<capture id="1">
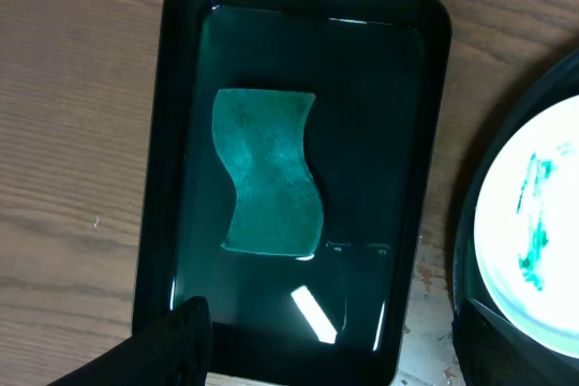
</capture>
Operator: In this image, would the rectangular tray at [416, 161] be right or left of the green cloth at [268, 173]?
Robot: Right.
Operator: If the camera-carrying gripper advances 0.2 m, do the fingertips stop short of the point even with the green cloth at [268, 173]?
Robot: No.
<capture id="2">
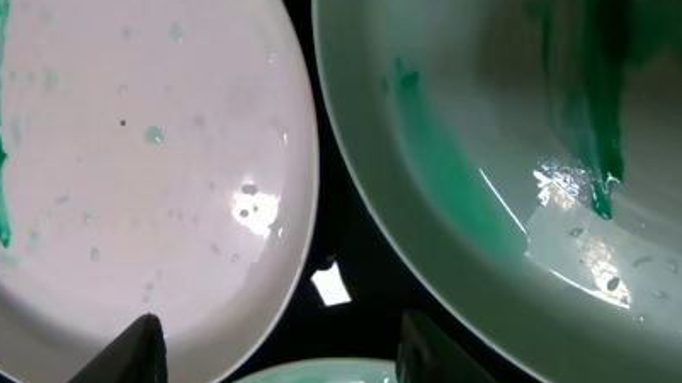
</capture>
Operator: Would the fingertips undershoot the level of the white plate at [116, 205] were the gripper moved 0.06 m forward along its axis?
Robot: Yes.
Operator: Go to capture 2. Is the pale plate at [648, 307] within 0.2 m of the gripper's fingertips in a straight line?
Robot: Yes.
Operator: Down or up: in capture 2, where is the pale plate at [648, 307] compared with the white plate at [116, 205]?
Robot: Down.
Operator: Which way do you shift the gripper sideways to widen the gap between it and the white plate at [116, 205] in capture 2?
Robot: Right.
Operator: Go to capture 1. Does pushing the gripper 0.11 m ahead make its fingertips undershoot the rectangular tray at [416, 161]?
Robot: Yes.
